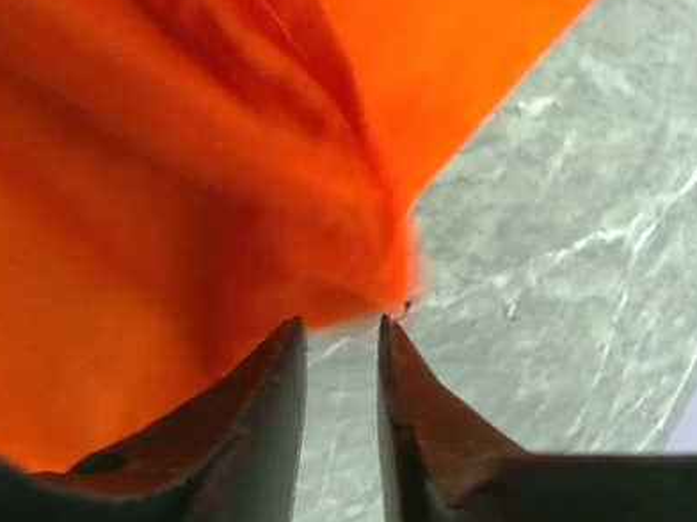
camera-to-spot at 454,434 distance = 3.4 in
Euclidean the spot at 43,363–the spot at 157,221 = 1.5 in
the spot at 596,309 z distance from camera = 12.5 in
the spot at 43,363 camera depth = 5.7 in
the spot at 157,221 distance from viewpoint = 5.8 in
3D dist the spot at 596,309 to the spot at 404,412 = 9.7 in
